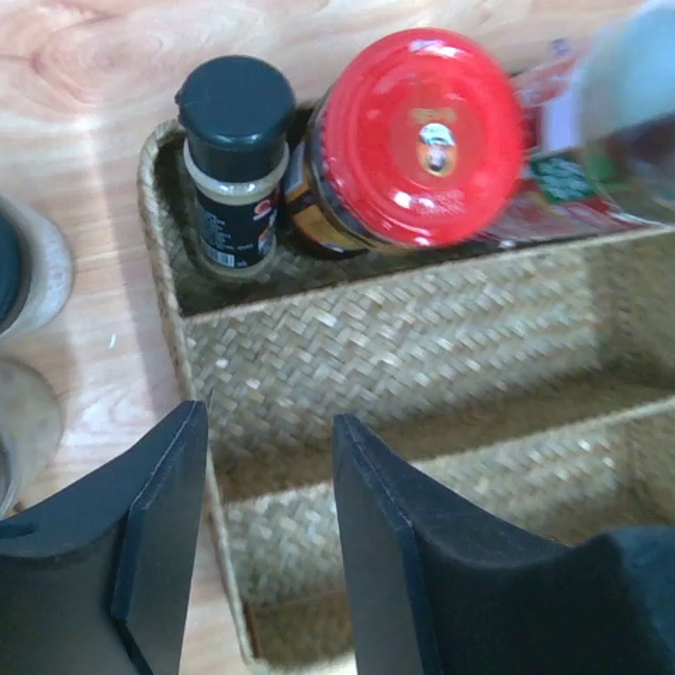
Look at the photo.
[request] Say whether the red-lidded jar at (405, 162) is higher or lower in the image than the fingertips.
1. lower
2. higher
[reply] 2
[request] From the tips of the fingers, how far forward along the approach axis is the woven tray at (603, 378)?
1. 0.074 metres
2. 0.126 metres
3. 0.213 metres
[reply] 2
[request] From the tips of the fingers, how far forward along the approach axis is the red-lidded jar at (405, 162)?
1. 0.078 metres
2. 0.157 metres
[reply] 1
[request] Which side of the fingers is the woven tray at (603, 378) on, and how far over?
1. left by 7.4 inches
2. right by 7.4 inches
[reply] 2
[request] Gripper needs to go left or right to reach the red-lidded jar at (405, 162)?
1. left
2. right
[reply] 2
